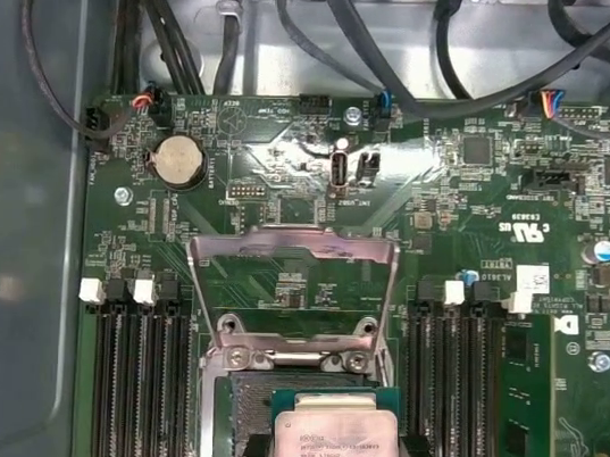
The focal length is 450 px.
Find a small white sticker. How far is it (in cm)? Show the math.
Location: (533, 277)
Endpoints: (517, 279), (549, 279)
Size in pixels = 549 - 517 = 32 px
Actual size ≈ 1.3 cm
Depth = focal length · actual size / size in pixels = 450 · 1.3 / 32 = 18.3 cm
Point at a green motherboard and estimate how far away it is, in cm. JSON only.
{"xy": [498, 201], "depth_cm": 18.4}
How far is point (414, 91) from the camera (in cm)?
20.1
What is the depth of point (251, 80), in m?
0.204
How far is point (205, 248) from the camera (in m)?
0.181
